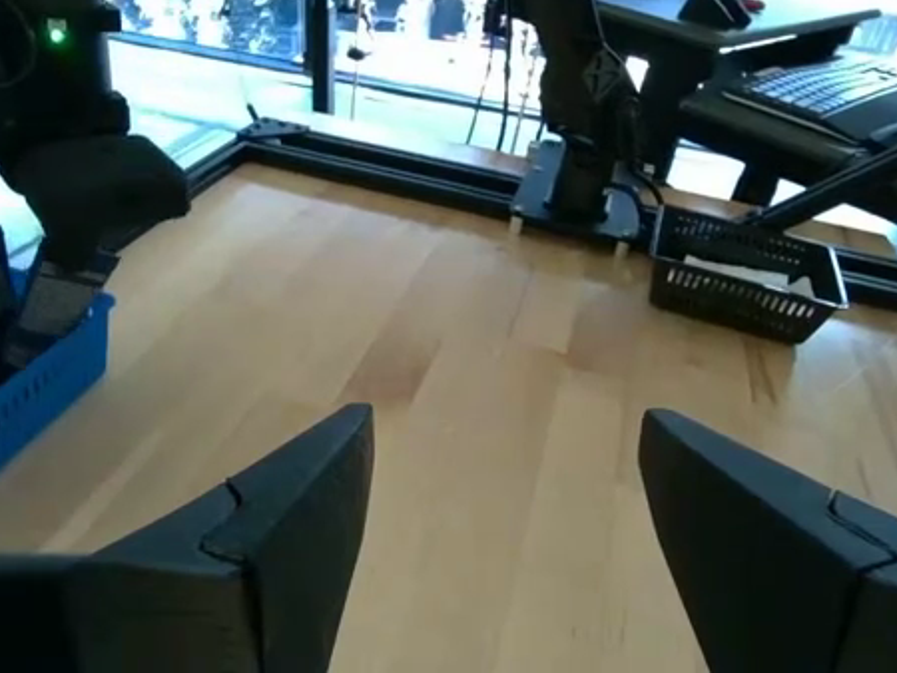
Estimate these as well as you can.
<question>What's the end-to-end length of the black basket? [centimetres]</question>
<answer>17.1</answer>
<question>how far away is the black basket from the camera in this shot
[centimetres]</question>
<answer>53.5</answer>
